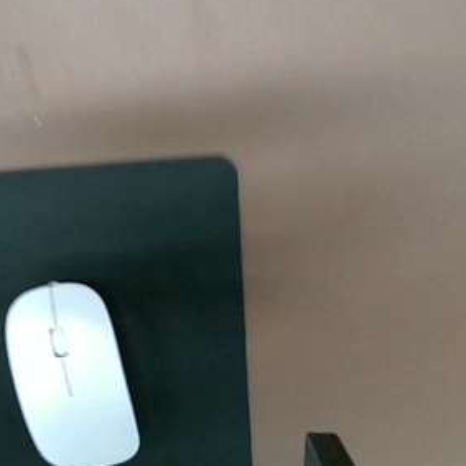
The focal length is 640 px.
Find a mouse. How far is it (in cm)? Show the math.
Location: (63, 354)
Edge pixels: (15, 389), (121, 364)
Apparent size = sqrt((121 - 15)^2 + (389 - 364)^2) = 109 px
Actual size ≈ 5.7 cm
Distance = focal length * actual size / apparent size = 640 * 5.7 / 109 = 33.5 cm
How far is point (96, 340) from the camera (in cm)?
33.0
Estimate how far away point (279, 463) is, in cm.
36.7
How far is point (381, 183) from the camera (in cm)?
32.1
